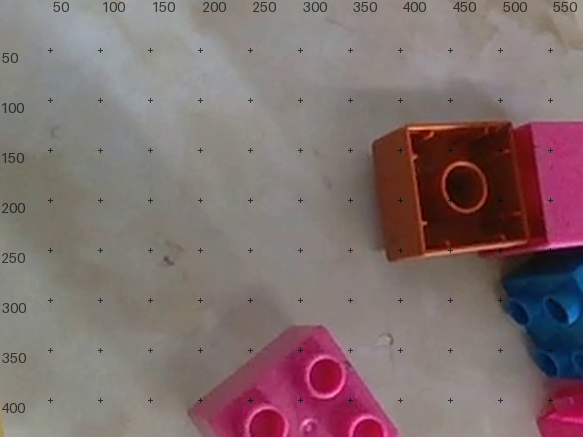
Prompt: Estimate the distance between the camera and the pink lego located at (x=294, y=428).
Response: 17.2 cm

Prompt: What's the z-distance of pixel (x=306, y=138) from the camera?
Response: 20.2 cm

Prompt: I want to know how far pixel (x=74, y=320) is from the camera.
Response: 17.9 cm

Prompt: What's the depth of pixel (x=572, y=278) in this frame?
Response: 18.8 cm

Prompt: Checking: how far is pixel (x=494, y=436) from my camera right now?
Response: 20.9 cm

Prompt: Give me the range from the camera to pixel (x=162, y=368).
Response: 18.4 cm

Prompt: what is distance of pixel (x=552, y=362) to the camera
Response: 21.2 cm

